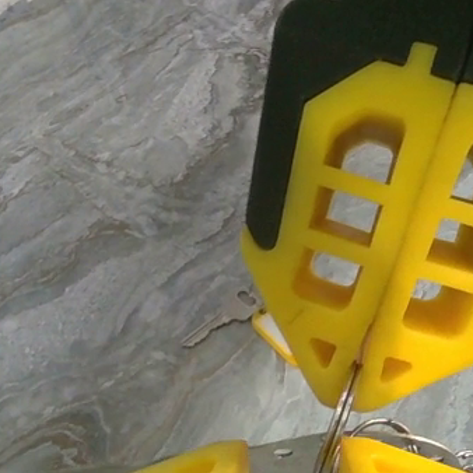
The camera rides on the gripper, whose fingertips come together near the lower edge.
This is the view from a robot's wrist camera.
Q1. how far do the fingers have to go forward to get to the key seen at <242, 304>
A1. 8.6in ahead.

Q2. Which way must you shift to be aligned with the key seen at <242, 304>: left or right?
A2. Left.

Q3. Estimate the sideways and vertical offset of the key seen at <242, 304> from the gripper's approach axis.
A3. Shift 1.1in to the left and 3.6in down.

